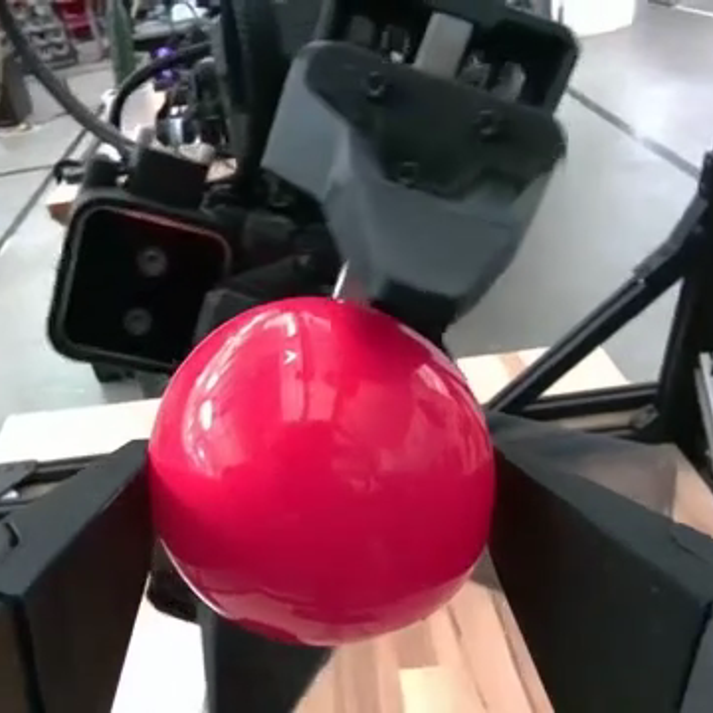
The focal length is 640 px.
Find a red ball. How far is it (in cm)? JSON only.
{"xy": [321, 464], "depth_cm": 8.8}
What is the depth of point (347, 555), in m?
0.089
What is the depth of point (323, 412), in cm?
9.1
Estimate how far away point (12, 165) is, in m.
5.346
